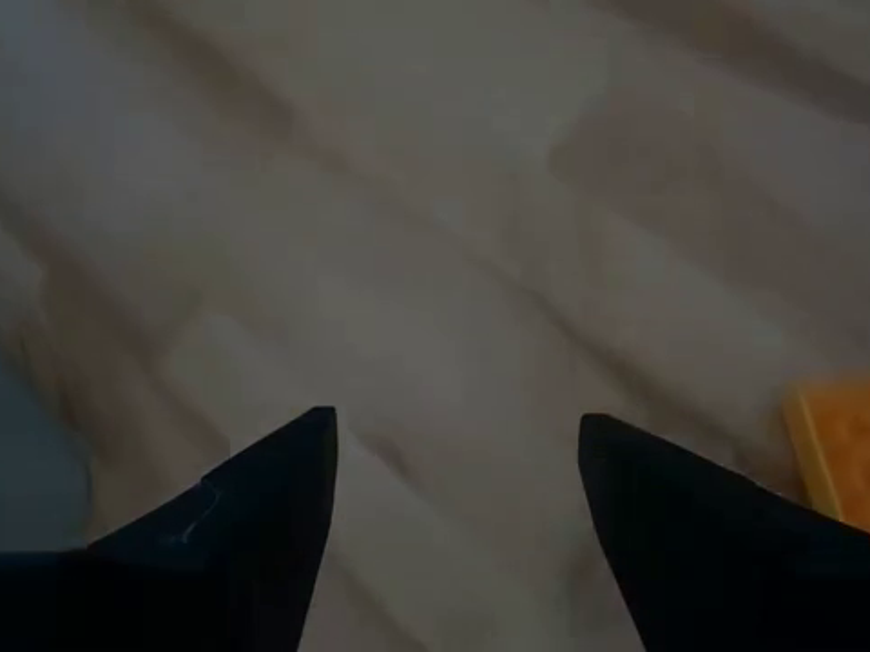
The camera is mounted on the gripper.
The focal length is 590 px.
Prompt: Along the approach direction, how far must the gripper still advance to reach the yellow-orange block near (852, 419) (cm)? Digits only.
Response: 7.4

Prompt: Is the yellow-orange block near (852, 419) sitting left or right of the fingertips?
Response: right

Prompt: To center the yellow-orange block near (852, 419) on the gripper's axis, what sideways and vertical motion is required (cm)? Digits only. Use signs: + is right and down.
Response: 13.5, 3.9

